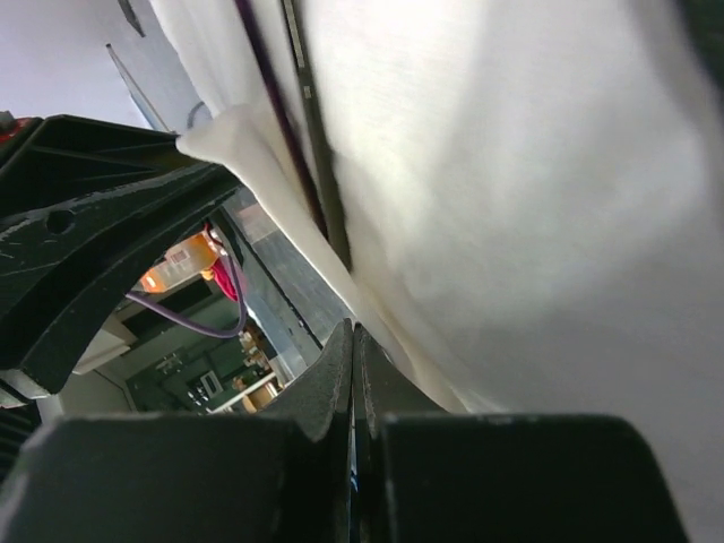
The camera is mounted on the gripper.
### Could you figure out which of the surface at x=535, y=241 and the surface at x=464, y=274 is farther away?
the surface at x=464, y=274

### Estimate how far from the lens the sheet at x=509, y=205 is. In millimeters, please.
70 millimetres

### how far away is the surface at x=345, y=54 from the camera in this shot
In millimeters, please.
85 millimetres

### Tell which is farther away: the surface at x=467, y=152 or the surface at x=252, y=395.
the surface at x=252, y=395

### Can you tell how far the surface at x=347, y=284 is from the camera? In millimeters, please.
133 millimetres

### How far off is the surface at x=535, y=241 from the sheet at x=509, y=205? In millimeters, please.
7 millimetres

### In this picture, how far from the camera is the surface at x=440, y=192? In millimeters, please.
84 millimetres

